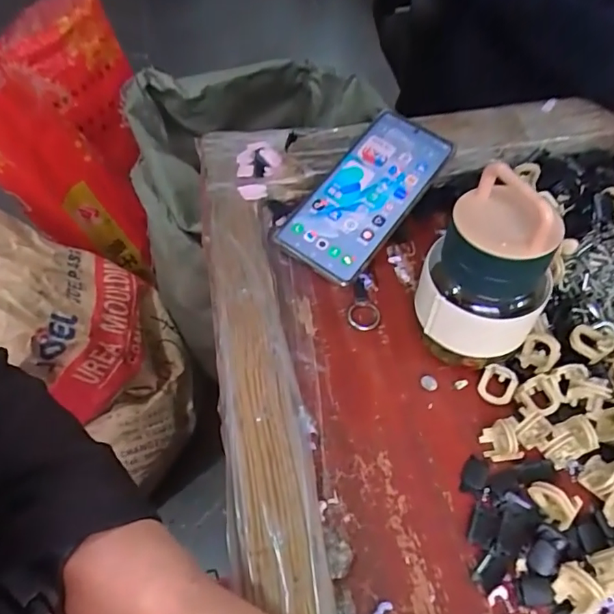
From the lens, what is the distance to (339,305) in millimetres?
381

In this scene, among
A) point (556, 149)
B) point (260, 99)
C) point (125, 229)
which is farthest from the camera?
point (125, 229)

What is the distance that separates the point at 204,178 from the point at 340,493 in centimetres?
29.3

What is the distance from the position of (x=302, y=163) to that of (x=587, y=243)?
23.8 centimetres

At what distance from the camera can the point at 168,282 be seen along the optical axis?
2.713ft

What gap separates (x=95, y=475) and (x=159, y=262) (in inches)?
25.79

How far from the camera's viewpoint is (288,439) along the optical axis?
0.30 metres

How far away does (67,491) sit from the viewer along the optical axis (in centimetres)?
21.3

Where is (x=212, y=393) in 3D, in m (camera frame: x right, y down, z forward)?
(-0.170, 0.157, 0.914)

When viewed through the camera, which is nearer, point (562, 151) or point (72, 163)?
point (562, 151)

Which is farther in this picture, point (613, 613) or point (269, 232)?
point (269, 232)

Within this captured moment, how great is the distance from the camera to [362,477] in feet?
1.00

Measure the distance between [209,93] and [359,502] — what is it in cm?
66.7

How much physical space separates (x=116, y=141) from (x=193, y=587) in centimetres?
72.2

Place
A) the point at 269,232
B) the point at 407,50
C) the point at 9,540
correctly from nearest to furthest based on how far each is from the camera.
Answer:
the point at 9,540
the point at 269,232
the point at 407,50

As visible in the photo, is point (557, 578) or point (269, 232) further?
point (269, 232)

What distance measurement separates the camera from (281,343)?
339 millimetres

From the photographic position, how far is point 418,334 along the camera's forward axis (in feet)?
1.18

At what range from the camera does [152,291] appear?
2.858 feet

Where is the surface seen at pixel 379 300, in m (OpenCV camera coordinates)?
(0.055, -0.005, 0.383)

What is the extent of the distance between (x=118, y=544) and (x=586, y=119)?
1.646ft

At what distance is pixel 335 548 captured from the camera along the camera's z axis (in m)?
0.28

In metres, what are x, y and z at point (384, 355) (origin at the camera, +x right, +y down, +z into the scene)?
(0.055, 0.034, 0.355)
